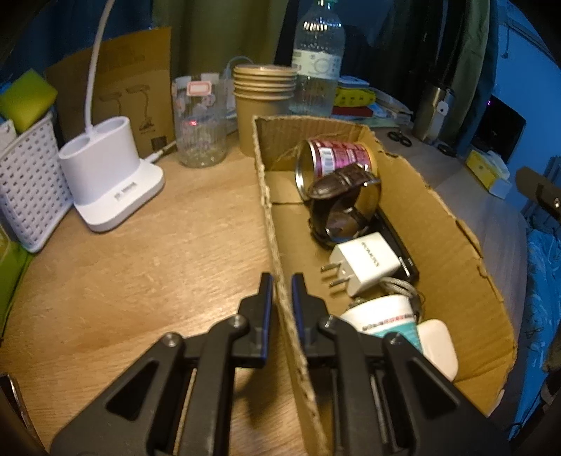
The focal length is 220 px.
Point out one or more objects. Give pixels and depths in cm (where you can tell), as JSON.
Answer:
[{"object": "red can", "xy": [336, 160], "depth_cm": 16.2}, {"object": "cardboard box", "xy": [277, 225]}, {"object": "glass jar", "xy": [202, 123]}, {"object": "box stand stacked paper cups", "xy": [265, 95], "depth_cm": 19.4}, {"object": "white basket", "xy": [28, 182]}, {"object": "white case", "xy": [438, 346], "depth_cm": 8.6}]

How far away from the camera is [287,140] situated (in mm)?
209

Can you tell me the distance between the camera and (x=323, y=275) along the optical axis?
15.3 centimetres

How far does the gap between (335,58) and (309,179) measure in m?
0.16

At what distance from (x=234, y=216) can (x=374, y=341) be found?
0.493ft

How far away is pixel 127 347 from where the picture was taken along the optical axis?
98 mm

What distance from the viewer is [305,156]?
184 mm

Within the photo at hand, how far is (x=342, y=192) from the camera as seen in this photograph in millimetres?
135

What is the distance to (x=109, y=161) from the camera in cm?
15.8

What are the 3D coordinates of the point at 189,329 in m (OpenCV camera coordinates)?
(-0.056, 0.065, 0.117)

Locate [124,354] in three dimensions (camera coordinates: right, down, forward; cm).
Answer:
(-9.9, 8.2, 9.4)

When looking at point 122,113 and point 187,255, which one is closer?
point 187,255

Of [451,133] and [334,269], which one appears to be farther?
[451,133]

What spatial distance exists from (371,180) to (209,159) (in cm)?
17.5

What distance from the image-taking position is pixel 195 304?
130mm

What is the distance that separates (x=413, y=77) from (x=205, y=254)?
119.3cm

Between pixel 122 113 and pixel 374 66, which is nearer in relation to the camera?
pixel 122 113

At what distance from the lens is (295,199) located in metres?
0.20
